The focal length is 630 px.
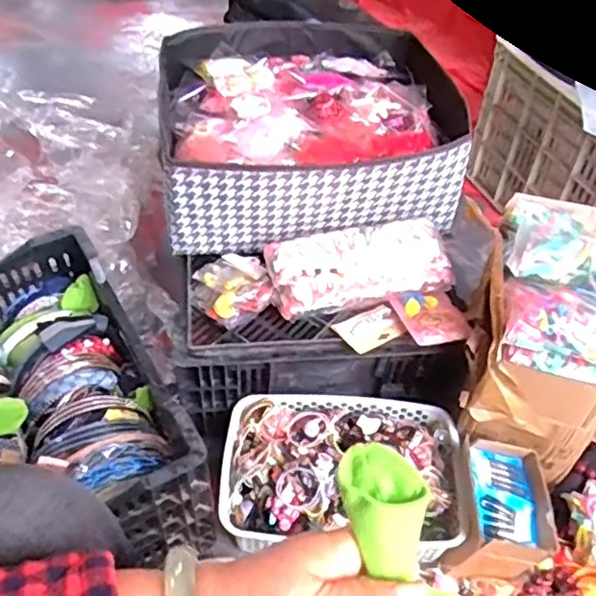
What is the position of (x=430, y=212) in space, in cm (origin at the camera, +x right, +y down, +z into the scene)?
(18.6, -11.9, 88.1)

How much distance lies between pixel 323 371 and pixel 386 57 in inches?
20.70

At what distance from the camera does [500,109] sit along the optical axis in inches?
46.70

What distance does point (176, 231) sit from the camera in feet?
2.743

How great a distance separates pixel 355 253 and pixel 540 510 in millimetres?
383

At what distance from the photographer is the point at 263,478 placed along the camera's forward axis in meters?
0.760

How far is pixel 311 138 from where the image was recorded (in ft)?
2.779

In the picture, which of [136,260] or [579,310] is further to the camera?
[136,260]

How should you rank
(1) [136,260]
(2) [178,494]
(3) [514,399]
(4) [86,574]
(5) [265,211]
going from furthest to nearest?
(1) [136,260] → (5) [265,211] → (3) [514,399] → (2) [178,494] → (4) [86,574]

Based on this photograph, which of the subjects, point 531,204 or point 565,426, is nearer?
point 565,426

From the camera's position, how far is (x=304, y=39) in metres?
0.983

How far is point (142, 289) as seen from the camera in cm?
106.1

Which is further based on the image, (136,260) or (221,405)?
(136,260)

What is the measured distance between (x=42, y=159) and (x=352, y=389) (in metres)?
0.806

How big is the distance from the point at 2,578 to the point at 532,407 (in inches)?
23.52

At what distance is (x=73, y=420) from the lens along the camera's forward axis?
713 mm

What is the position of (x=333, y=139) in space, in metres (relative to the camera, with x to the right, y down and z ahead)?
(0.046, -0.209, 0.830)

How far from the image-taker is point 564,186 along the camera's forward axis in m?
1.110

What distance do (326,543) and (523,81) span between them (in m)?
1.036

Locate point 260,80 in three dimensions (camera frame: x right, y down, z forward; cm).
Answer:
(-5.2, -30.3, 87.4)

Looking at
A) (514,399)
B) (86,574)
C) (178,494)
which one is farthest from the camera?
(514,399)

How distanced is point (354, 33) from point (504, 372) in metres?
0.588

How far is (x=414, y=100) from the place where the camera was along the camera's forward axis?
91.7 cm
